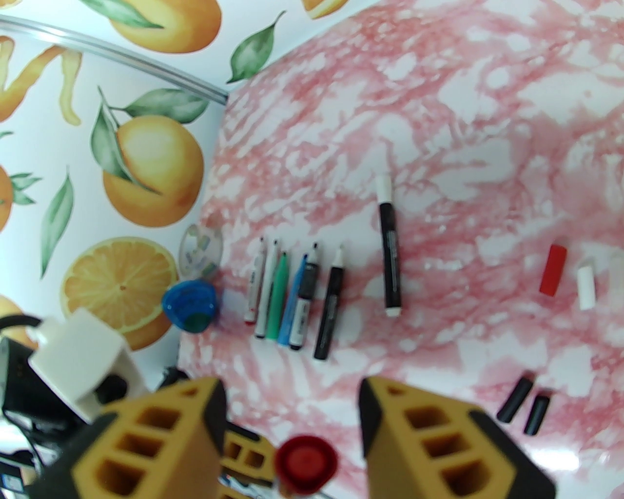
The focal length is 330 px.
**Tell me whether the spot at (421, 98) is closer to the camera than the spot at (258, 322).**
Yes.

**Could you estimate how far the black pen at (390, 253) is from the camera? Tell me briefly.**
Looks like 30.1 cm.

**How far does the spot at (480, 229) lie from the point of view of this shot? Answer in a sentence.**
The spot at (480, 229) sits about 24.6 cm away.

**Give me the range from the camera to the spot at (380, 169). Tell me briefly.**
Estimated at 34.9 cm.

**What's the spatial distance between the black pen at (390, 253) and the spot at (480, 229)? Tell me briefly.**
approx 9.1 cm

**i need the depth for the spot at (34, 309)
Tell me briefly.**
52.2 cm.

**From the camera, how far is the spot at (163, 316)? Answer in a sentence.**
That's 72.2 cm.

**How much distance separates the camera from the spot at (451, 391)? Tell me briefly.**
Roughly 22.9 cm from the viewpoint.

